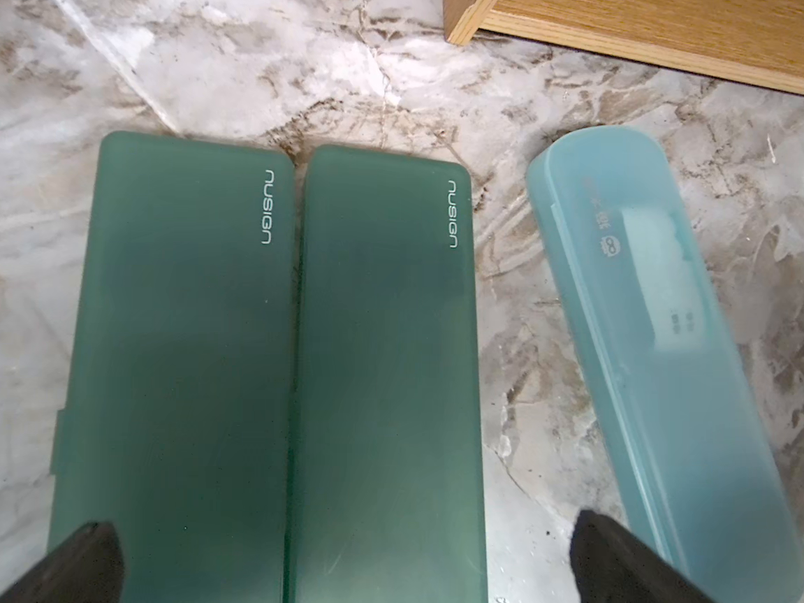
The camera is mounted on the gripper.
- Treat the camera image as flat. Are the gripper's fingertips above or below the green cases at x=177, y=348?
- Below.
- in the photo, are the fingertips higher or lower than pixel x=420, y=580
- Higher.
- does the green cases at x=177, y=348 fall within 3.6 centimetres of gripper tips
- No.
